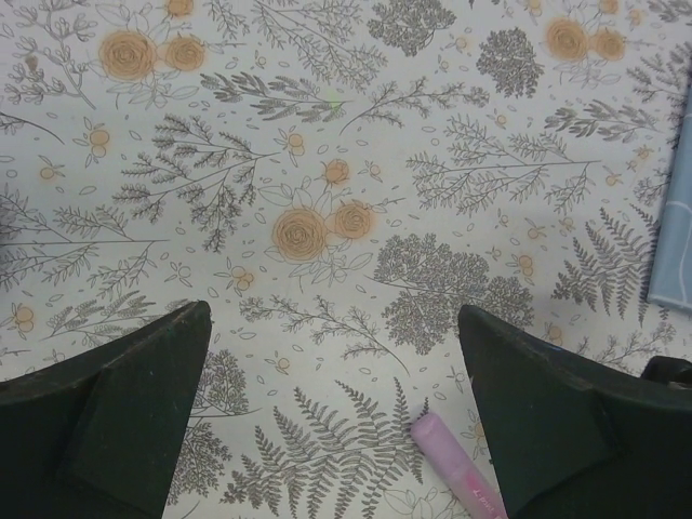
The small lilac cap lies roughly 18.7 centimetres from the fingertips.
